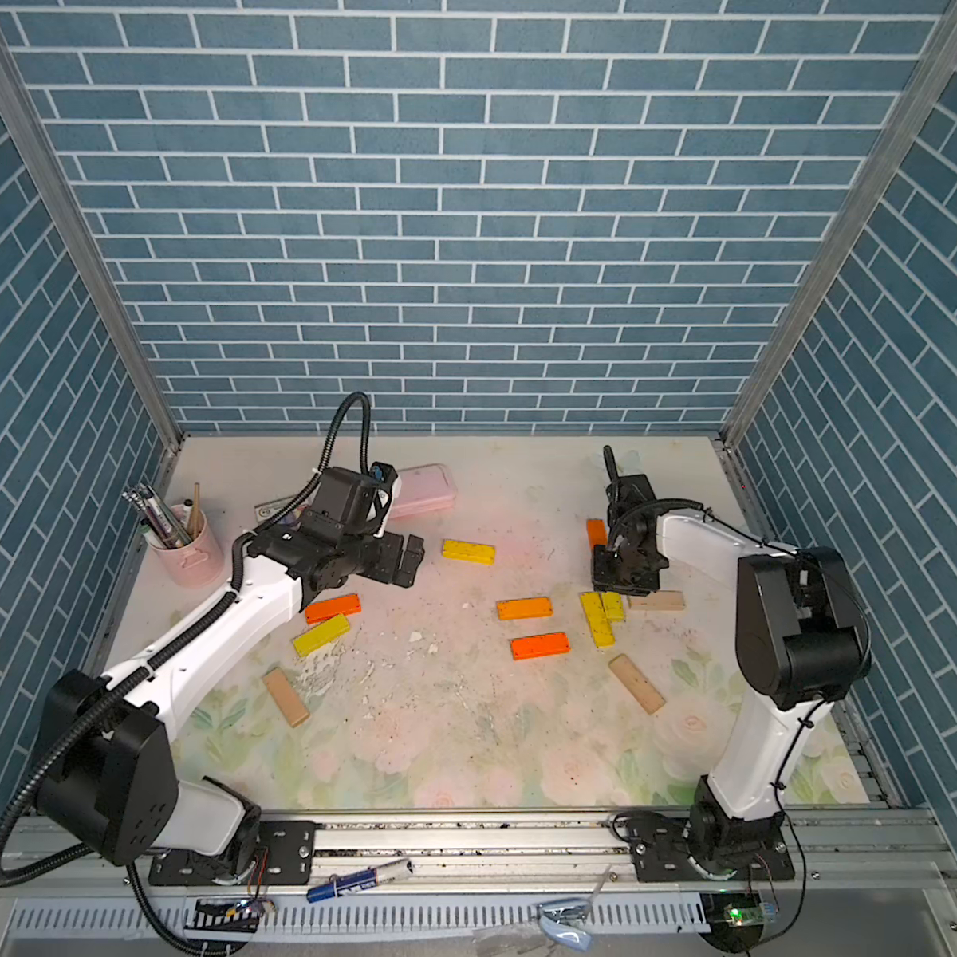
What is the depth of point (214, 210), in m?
0.910
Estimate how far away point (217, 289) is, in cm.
101.1
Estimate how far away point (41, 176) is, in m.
0.841
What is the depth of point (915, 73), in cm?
77.2
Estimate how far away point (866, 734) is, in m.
0.904
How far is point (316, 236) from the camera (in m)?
0.939
